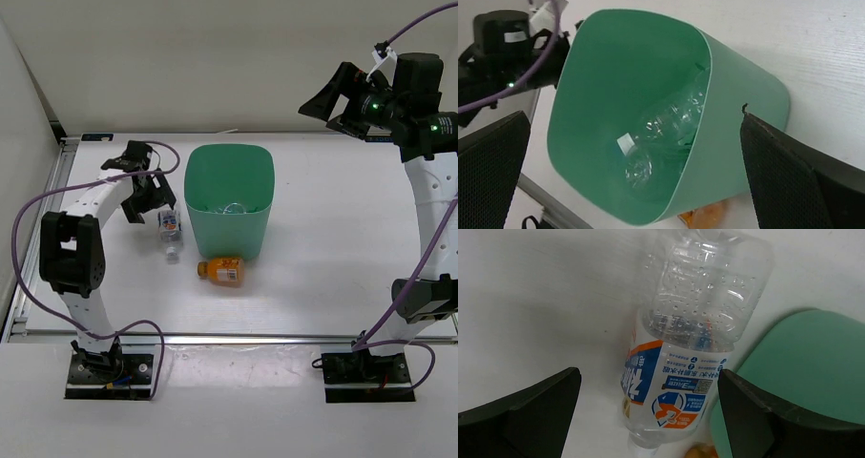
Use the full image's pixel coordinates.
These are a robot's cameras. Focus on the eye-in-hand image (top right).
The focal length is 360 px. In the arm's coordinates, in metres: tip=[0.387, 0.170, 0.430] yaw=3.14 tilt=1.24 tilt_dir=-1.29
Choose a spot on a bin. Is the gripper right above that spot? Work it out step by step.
Bin: pixel (601, 84)
Where the gripper would land: (845, 153)
Offset right in the image ≈ -0.247 m
Offset up in the image ≈ 0.090 m
Image right, in the arm's axes = (cos(yaw), sin(yaw)) = (cos(3.14), sin(3.14)) = (-1.000, 0.002)
Image up, in the arm's axes = (-sin(yaw), cos(yaw)) = (-0.002, -1.000)
Move = offset right · image right + offset up · image up = -0.247 · (-1.000, 0.002) + 0.090 · (-0.002, -1.000) = (0.247, -0.090) m
New position = tip + move = (0.387, 0.170) + (0.247, -0.090) = (0.634, 0.080) m
Distance to move = √(0.247² + (-0.090)²) = 0.263 m
Lined up (within 0.02 m)? 0.263 ≥ 0.02, so no
